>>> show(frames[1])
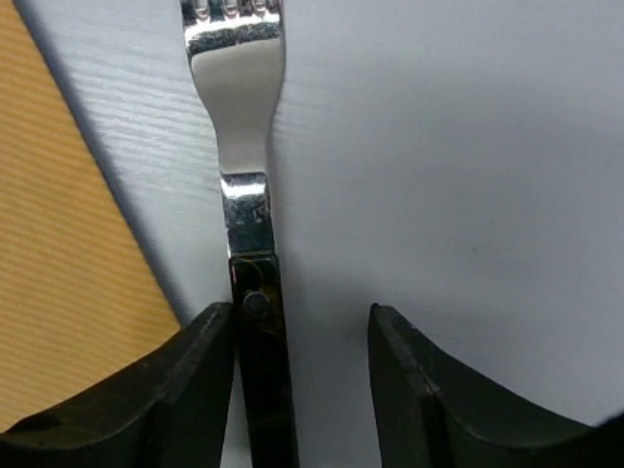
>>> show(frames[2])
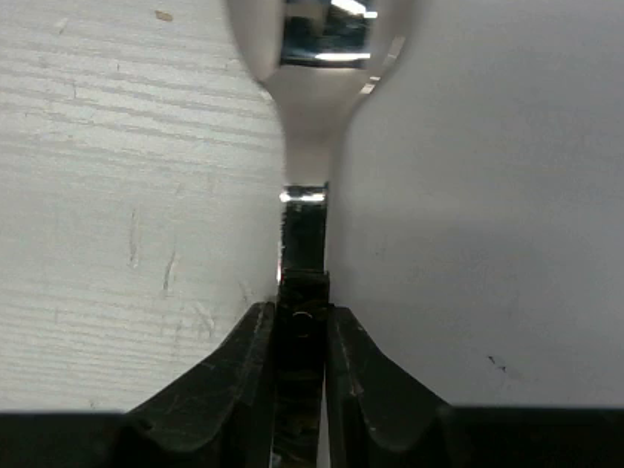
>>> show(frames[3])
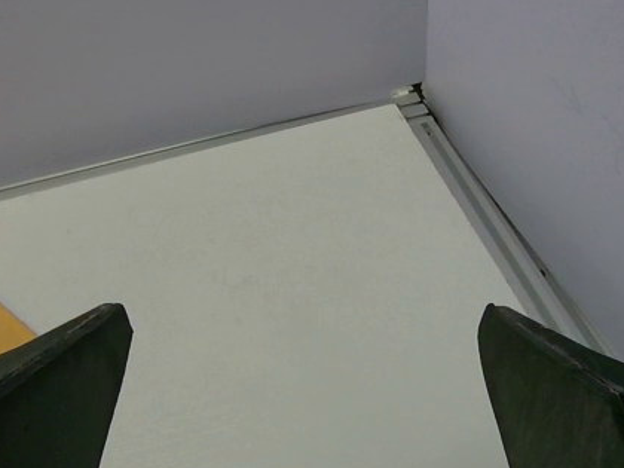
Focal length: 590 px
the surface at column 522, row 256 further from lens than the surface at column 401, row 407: yep
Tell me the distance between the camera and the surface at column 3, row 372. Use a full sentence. The surface at column 3, row 372 lies at roughly 9.5 cm from the camera.
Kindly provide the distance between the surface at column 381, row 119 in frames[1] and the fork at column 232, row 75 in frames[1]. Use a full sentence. A straight line from the surface at column 381, row 119 in frames[1] to the fork at column 232, row 75 in frames[1] would be 3.8 cm long.
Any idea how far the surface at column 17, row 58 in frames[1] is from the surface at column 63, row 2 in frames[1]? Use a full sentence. The direct distance between the surface at column 17, row 58 in frames[1] and the surface at column 63, row 2 in frames[1] works out to 1.8 cm.
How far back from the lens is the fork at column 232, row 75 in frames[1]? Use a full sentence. The distance from the camera to the fork at column 232, row 75 in frames[1] is 14.2 cm.
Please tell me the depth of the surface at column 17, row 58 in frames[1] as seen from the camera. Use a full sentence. The camera is separated from the surface at column 17, row 58 in frames[1] by 14.2 cm.
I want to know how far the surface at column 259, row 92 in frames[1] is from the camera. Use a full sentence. The picture puts the surface at column 259, row 92 in frames[1] at a depth of 14.2 cm.
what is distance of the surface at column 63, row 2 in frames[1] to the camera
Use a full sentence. Measured from the camera, the surface at column 63, row 2 in frames[1] is 14.3 cm away.
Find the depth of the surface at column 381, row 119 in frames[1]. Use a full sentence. The range from the camera to the surface at column 381, row 119 in frames[1] is 14.7 cm.
